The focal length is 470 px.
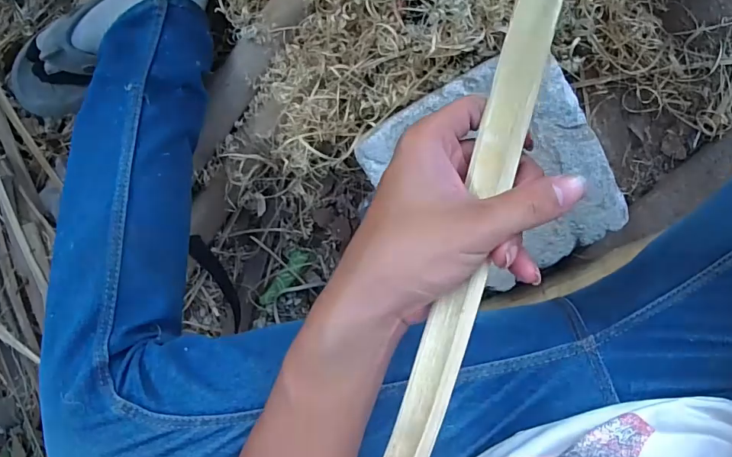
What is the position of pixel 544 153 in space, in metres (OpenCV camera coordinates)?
(0.153, -0.070, 0.388)

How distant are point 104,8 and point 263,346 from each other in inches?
15.28

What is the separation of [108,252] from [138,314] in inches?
2.09

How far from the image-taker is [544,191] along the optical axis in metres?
0.204

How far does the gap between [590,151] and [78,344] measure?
445 millimetres

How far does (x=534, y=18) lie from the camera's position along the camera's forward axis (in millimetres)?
238

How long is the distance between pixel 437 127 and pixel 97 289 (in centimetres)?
26.3

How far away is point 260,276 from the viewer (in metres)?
0.570

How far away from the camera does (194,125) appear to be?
0.409 m

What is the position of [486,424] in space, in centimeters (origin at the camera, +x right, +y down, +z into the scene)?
(8.7, 14.1, 31.0)

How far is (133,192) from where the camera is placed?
0.333m

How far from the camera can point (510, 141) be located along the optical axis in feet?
0.743

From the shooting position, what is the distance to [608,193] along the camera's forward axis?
392 mm

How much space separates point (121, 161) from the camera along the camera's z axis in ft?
1.096

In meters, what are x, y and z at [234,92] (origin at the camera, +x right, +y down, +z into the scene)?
(-0.135, -0.144, 0.456)

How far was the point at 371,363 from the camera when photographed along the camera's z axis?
232mm
